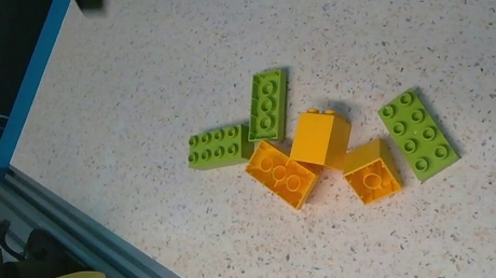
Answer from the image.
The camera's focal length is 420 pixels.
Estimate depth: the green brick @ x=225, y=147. 0.382 m.
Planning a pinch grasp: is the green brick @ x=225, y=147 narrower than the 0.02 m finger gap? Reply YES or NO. NO.
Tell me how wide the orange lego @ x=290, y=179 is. 0.030 m.
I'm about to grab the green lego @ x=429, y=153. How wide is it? 0.030 m.
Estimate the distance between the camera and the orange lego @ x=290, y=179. 0.338 m.
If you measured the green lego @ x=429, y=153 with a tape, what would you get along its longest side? 0.063 m.
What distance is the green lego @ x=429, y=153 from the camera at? 0.297 m.
